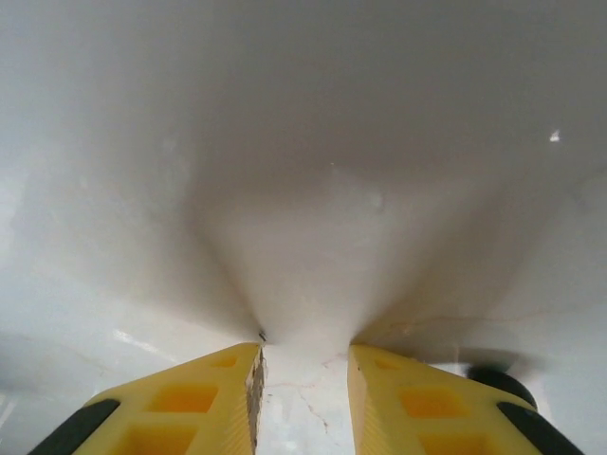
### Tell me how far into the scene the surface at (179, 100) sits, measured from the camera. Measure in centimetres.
4.8

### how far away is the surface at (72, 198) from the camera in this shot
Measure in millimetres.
65

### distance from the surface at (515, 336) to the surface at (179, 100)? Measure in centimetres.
7.6

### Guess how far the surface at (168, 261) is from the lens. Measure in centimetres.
7.5

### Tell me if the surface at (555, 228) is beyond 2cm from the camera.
yes

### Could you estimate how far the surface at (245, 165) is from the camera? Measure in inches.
2.1

